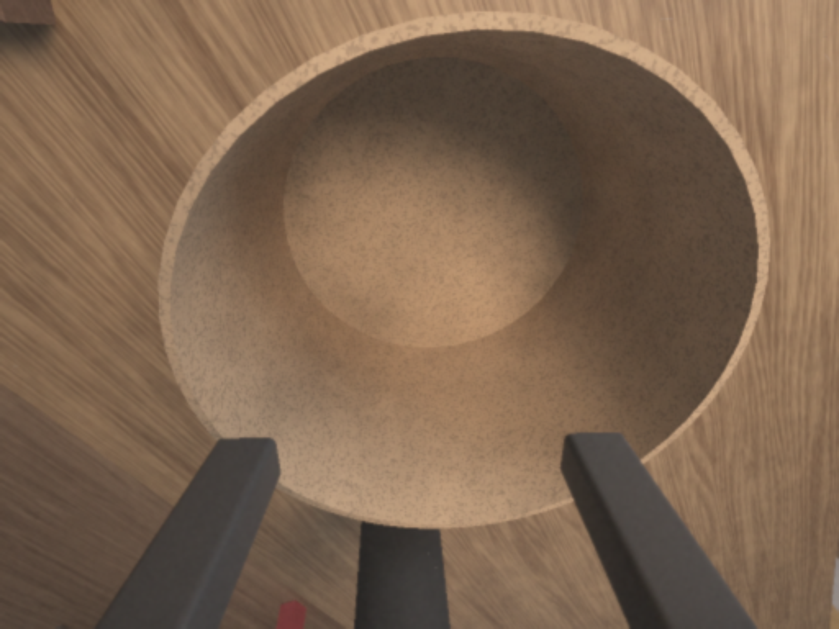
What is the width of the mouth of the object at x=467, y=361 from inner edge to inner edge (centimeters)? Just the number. 22.2
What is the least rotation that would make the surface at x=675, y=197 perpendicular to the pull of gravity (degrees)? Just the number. 86
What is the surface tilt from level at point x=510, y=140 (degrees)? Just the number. 0
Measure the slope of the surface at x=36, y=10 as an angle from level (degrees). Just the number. 90
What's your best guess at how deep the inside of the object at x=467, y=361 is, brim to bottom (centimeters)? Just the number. 14.5
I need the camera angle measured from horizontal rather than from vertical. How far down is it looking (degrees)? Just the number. 57
